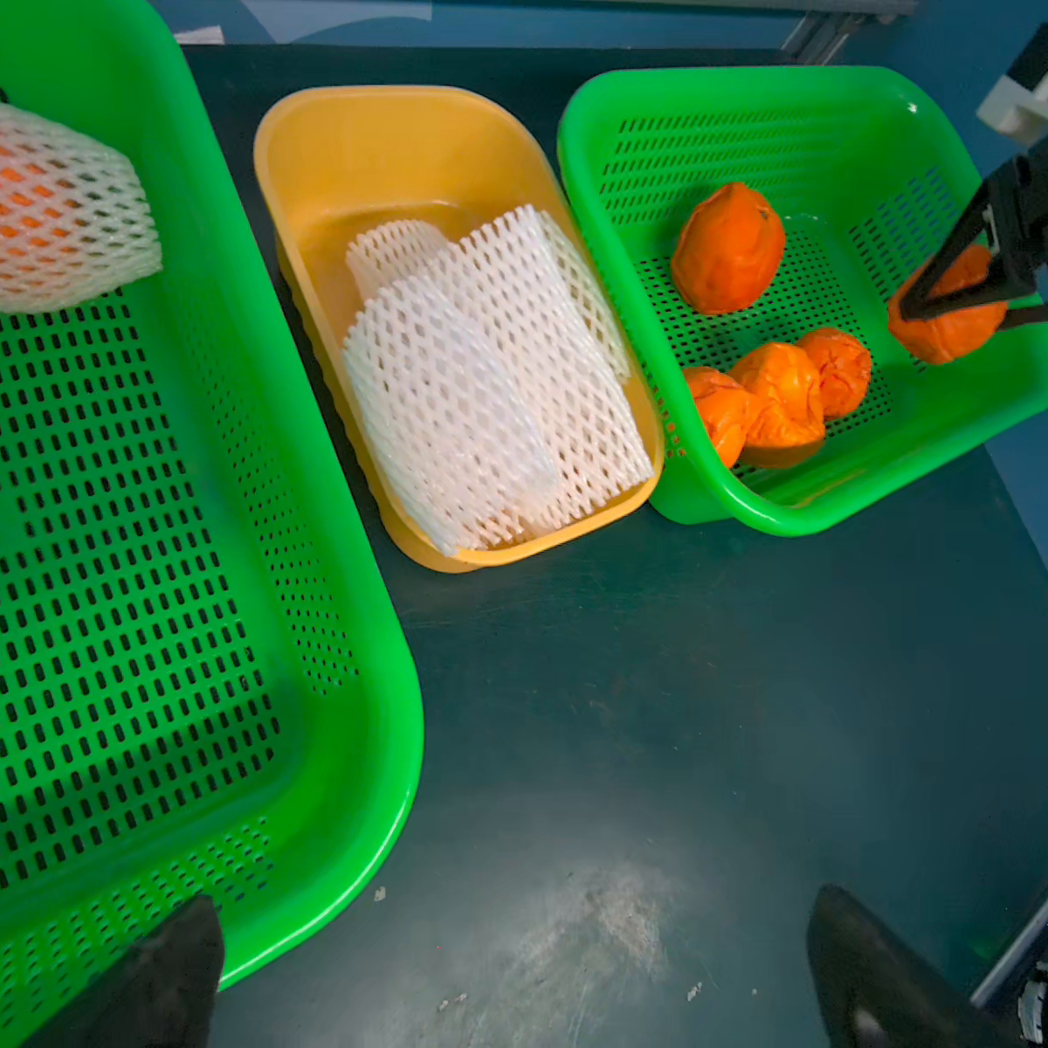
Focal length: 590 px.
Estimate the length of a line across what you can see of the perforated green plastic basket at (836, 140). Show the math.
True size: about 26.9 cm
Edges: (755, 68), (875, 500)
Size in pixels = sqrt((875 - 755)^2 + (500 - 68)^2) = 448 px
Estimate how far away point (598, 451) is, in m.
0.277
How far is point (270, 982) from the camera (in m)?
0.260
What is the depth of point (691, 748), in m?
0.362
